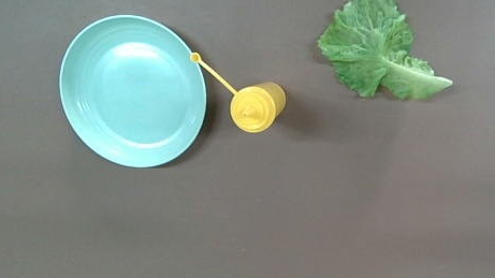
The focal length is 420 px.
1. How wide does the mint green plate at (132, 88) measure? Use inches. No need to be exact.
Around 8 inches.
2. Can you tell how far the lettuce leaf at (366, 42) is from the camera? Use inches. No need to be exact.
Around 21 inches.
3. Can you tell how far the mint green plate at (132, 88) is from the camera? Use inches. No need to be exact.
Around 22 inches.
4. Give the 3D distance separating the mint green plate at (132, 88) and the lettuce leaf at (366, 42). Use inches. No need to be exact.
Around 13 inches.
